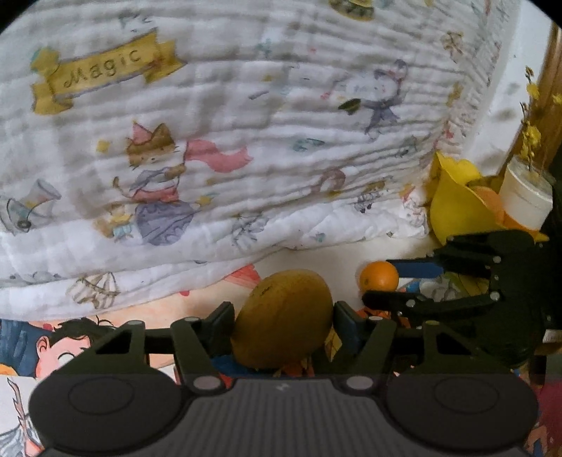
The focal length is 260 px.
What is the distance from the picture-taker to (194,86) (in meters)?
0.101

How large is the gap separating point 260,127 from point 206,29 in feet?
0.216

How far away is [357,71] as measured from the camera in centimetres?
13.7

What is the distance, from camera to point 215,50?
3.66 inches

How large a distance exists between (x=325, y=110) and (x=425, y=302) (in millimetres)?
146

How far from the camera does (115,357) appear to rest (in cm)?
6.2

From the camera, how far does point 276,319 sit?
0.126 meters

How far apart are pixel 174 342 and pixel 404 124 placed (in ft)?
0.771

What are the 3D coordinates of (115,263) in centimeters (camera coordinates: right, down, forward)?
(-10.4, 1.2, 13.6)

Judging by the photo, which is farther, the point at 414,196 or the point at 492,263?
the point at 414,196

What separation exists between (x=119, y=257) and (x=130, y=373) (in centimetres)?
10.3

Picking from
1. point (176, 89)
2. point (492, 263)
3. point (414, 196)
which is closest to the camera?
point (176, 89)

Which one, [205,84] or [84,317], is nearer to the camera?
[205,84]

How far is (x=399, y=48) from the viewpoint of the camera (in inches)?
5.27

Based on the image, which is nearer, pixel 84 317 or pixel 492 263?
pixel 84 317

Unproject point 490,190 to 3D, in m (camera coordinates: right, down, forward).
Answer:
(0.246, -0.063, 0.231)

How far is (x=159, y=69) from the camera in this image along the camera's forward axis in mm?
86

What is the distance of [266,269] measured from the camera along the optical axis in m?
0.212

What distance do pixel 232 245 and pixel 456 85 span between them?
0.272 m

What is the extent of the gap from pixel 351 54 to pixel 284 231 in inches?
5.87

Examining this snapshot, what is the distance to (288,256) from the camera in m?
0.228

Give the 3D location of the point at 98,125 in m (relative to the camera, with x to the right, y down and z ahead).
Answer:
(-0.084, -0.054, 0.087)

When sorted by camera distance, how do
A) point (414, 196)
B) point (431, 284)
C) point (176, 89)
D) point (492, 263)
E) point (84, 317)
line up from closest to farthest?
point (176, 89) → point (84, 317) → point (492, 263) → point (431, 284) → point (414, 196)
